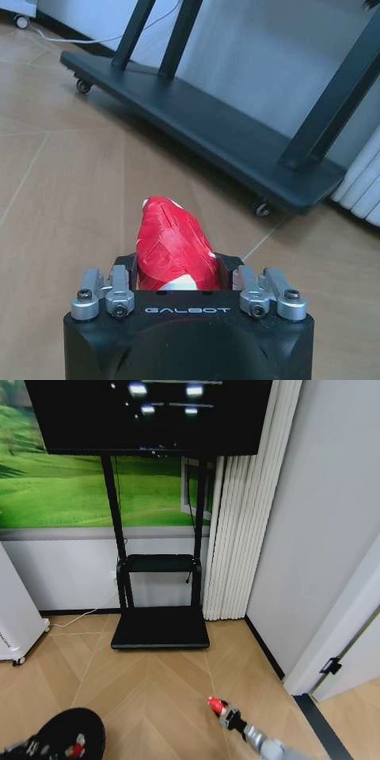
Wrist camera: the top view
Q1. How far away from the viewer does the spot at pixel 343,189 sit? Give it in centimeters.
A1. 77.9 centimeters

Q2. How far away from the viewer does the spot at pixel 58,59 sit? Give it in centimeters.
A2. 102.3 centimeters

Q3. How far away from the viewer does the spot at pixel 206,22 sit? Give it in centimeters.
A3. 102.4 centimeters

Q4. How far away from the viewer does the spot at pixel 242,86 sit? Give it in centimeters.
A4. 100.9 centimeters

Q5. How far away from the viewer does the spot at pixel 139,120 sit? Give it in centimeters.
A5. 80.7 centimeters

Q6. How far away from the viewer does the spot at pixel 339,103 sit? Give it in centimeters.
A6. 58.7 centimeters

